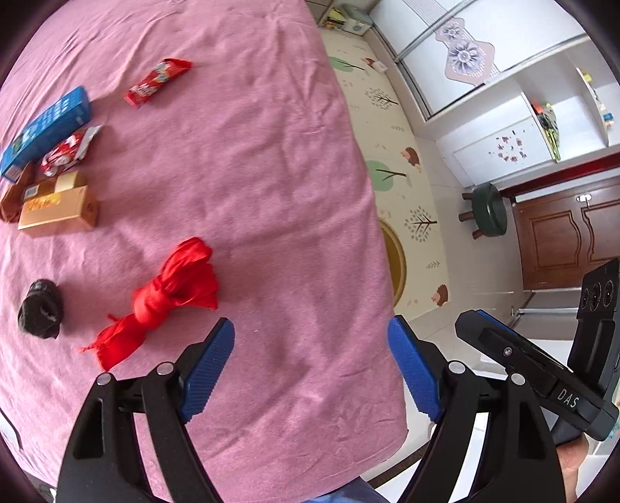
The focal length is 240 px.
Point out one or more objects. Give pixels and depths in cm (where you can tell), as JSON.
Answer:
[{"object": "black wad", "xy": [40, 309]}, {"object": "brown door", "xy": [562, 232]}, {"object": "red snack packet", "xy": [157, 81], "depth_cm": 19.7}, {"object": "blue box", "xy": [46, 127]}, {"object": "tan box", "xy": [58, 211]}, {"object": "green stool", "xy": [490, 209], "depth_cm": 107.8}]

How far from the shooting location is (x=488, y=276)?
4.599 feet

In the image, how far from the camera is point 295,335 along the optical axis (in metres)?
0.259

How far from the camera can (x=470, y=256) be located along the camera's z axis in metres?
1.298

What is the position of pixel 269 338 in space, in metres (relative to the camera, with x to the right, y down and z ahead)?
(-0.045, 0.086, 0.245)

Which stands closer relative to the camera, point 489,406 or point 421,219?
point 489,406

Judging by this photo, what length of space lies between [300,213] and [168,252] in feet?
0.512

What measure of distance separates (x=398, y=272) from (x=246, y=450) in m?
0.606

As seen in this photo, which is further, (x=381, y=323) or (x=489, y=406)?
(x=381, y=323)

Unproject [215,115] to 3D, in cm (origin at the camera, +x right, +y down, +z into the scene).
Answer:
(-12.1, -18.2, 24.7)

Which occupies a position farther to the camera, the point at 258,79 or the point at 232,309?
the point at 258,79

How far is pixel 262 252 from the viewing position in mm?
255

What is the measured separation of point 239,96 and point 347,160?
0.182 m

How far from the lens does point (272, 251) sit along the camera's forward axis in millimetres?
260

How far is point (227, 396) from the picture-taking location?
0.215 meters

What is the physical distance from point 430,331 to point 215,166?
121.2 centimetres

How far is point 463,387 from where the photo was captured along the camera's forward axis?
63mm

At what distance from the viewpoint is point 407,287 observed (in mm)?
1014
